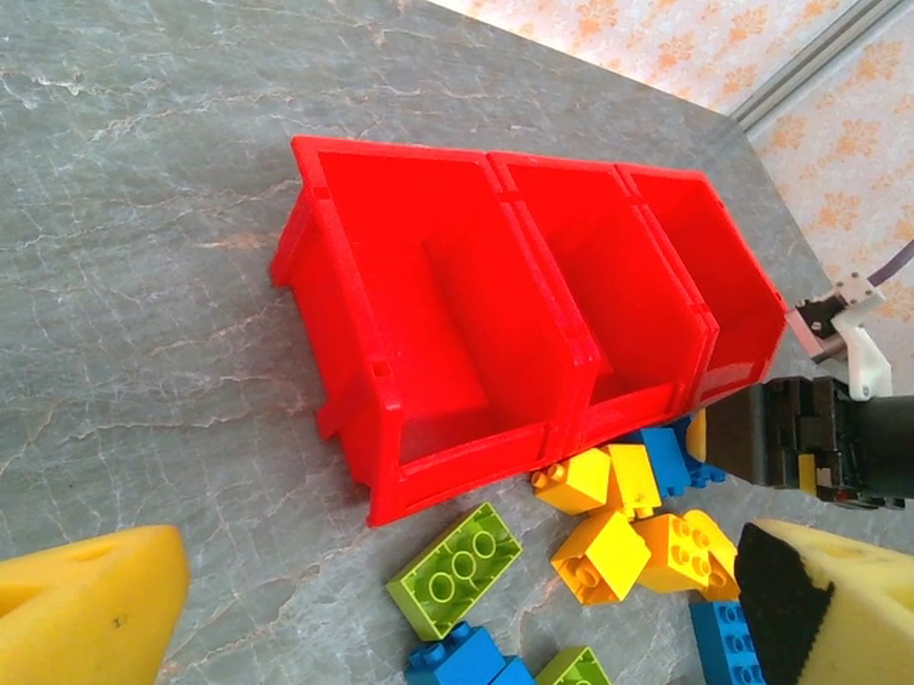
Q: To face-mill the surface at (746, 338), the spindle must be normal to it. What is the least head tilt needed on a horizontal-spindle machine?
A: 2 deg
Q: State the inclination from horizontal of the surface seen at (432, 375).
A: 1 deg
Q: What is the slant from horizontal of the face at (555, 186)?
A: 83 deg
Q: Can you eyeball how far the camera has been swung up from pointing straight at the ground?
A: 42 deg
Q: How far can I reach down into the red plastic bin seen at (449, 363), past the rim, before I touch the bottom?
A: 7.7 centimetres
